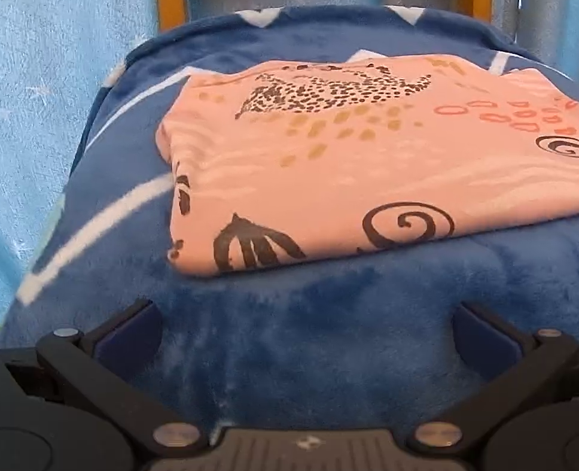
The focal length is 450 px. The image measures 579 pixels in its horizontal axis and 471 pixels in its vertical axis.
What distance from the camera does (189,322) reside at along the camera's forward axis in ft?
0.46

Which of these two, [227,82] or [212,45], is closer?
[227,82]

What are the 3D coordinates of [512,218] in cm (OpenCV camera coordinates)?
(8.8, -0.6, 16.1)

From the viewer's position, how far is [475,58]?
0.35 meters

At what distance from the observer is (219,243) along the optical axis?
153mm

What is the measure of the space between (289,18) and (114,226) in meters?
0.29

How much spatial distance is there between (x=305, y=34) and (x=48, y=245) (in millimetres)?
289

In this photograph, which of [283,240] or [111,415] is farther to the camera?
[283,240]

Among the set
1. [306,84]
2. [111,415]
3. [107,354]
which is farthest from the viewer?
[306,84]

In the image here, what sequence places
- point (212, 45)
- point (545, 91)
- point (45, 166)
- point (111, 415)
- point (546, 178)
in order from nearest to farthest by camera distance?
point (111, 415) < point (546, 178) < point (545, 91) < point (212, 45) < point (45, 166)

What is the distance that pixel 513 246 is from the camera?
156 millimetres

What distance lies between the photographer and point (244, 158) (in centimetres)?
20.0

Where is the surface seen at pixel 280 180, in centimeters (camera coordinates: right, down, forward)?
(-0.4, -2.2, 18.2)

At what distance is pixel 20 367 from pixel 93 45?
390mm

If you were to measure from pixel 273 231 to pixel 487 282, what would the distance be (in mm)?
77

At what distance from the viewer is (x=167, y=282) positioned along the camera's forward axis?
153mm

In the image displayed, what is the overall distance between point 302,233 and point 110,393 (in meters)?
0.09

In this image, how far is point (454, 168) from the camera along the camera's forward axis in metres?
0.18

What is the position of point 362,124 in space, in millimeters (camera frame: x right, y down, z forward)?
(35, -54, 210)

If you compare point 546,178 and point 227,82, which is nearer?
point 546,178

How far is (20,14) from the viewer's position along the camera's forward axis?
329mm

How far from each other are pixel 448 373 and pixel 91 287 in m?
0.12

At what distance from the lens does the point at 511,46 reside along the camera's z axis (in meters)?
0.39
